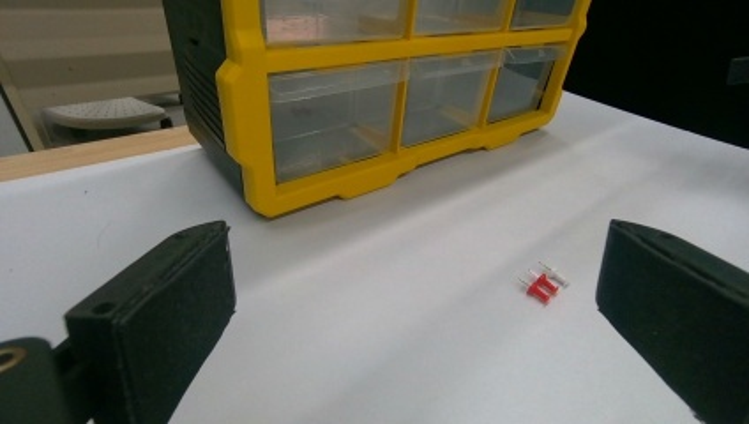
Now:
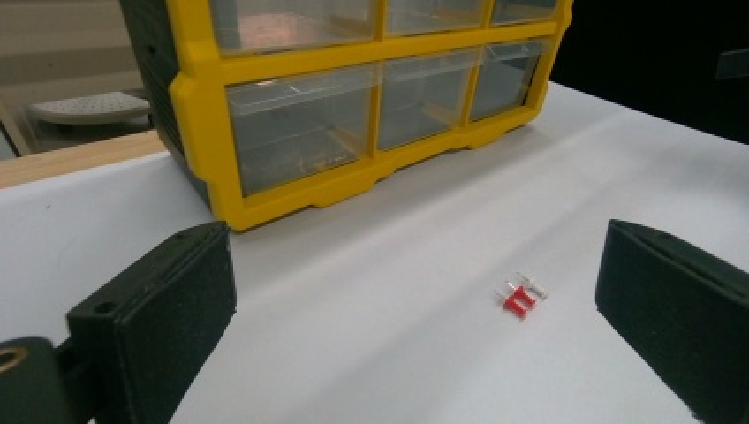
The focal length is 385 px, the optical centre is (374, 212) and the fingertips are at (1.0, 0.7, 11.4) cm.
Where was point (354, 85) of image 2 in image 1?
[382, 80]
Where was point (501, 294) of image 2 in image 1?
[524, 281]
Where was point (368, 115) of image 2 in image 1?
[393, 111]
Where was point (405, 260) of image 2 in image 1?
[428, 249]
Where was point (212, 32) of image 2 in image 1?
[259, 22]
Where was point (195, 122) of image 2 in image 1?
[238, 107]
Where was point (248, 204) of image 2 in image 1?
[279, 191]
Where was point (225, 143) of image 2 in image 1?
[263, 129]
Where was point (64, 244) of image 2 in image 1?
[102, 226]
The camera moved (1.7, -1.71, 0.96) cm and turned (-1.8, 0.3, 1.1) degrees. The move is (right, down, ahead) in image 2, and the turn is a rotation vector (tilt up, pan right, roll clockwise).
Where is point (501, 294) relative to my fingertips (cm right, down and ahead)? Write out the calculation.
Match in image 1: (524, 281)
Lens distortion: small
With the camera's turn undone = (524, 281) rotated by (1.8, -0.3, -1.1) degrees = (522, 266)
Shift in y = 266 − 294 = -28 px
Pixels from centre = 266 − 212 = 54 px
Depth = (focal length × move down − pixels from centre × move ahead) ÷ shift = (385 × (-1.71) − 54 × 0.96) ÷ (-28) = (-658.35 − 51.84) ÷ (-28) = -710.19 ÷ (-28) = 25.4 cm
Right of the camera = (x − centre x) × depth ÷ focal length = (501 − 374) × 25.4 ÷ 385 = 8.4 cm
Down from the camera = (y − centre y) × depth ÷ focal length = (294 − 212) × 25.4 ÷ 385 = 5.4 cm
From the fingertips = (right, down, depth) − fingertips = (8.4, 5.4, 25.4) − (1.0, 0.7, 11.4) = (7.4, 4.7, 14.0) cm
Between the fingers? no
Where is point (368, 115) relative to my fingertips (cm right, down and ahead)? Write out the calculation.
Match in image 1: (393, 111)
Lens distortion: small
With the camera's turn undone = (393, 111) rotated by (1.8, -0.3, -1.1) degrees = (389, 98)
Shift in x = 389 − 368 = 21 px
Pixels from centre = 389 − 374 = 15 px
Depth = (focal length × move right − pixels from centre × move ahead) ÷ shift = (385 × 1.7 − 15 × 0.96) ÷ 21 = (654.5 − 14.4) ÷ 21 = 640.1 ÷ 21 = 30.5 cm
Right of the camera = (x − centre x) × depth ÷ focal length = (368 − 374) × 30.5 ÷ 385 = -0.5 cm
Down from the camera = (y − centre y) × depth ÷ focal length = (115 − 212) × 30.5 ÷ 385 = -7.7 cm
From the fingertips = (right, down, depth) − fingertips = (-0.5, -7.7, 30.5) − (1.0, 0.7, 11.4) = (-1.5, -8.4, 19.1) cm
Between the fingers? no
